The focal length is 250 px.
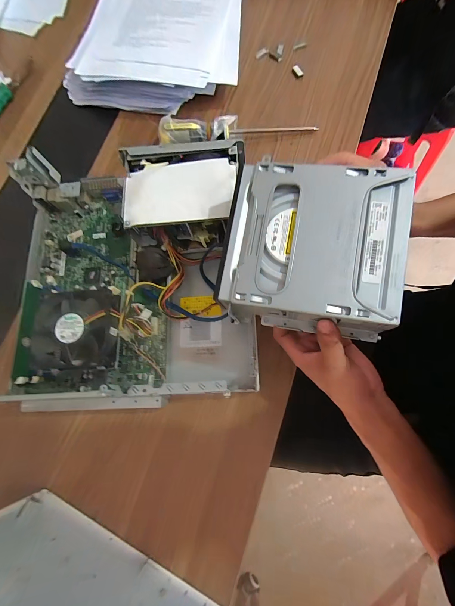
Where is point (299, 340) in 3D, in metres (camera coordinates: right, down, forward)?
(0.086, 0.048, 0.288)

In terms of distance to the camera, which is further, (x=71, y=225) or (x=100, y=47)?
(x=100, y=47)

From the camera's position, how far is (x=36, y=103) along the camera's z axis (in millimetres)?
532

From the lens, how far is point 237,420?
1.013 feet

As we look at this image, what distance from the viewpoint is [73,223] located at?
433 millimetres

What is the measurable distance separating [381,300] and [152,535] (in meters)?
0.361

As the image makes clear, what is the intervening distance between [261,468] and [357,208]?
12.15 inches

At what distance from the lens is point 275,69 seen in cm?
49.8

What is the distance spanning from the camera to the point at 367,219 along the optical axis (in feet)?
0.770

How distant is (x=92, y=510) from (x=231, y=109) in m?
0.643

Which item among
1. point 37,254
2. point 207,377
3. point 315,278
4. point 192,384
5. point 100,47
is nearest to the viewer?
point 315,278

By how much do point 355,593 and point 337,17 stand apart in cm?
150.6

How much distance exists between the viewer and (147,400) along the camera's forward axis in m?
0.309

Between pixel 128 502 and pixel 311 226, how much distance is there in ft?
1.254

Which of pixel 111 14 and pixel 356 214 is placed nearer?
pixel 356 214

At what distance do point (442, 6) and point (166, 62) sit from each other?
0.585 metres

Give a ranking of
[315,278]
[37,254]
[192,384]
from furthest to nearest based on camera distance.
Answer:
[37,254]
[192,384]
[315,278]

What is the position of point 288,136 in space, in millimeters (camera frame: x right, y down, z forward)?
(105, -268, 444)

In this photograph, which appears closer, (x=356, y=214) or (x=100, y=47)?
(x=356, y=214)

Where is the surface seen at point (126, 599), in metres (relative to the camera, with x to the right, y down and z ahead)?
(-0.119, 0.356, 0.271)

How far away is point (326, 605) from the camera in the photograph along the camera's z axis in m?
0.694

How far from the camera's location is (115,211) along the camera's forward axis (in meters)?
0.431

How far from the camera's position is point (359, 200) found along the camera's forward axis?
239 mm
